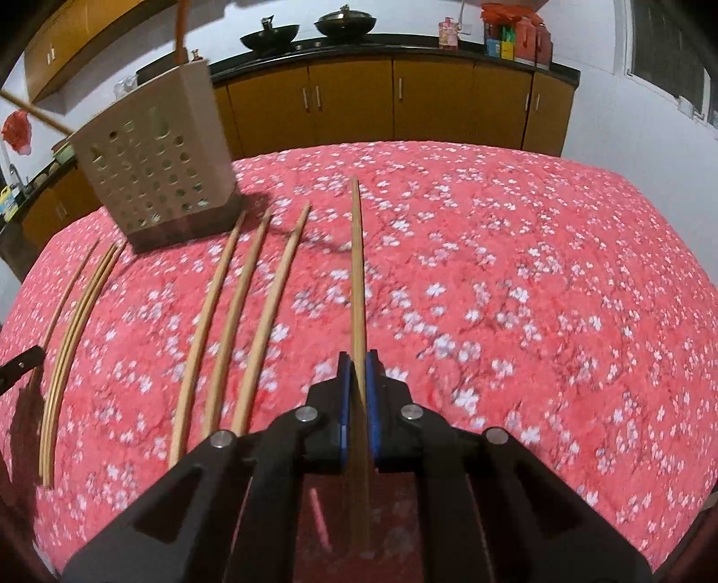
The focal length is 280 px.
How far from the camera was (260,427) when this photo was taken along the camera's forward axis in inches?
4.44

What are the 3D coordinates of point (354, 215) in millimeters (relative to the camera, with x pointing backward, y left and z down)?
(-207, 2, -59)

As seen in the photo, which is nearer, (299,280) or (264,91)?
(299,280)

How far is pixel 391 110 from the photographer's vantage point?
1113 millimetres

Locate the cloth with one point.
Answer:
(539, 292)

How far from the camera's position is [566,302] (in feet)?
0.476

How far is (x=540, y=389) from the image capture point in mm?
113

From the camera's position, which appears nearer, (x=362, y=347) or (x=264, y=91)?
(x=362, y=347)

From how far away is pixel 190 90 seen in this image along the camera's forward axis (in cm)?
12.2

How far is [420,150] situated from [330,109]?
1.057 m

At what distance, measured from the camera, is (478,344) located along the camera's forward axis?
0.134 m

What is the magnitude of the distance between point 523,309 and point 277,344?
14.4cm

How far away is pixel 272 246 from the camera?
194 millimetres

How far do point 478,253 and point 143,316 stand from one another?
0.807 ft

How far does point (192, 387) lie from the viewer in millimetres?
124

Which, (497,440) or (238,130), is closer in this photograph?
(497,440)

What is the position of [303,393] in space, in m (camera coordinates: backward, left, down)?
(-0.124, 0.026, 0.048)

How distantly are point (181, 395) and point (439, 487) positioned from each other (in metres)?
0.134
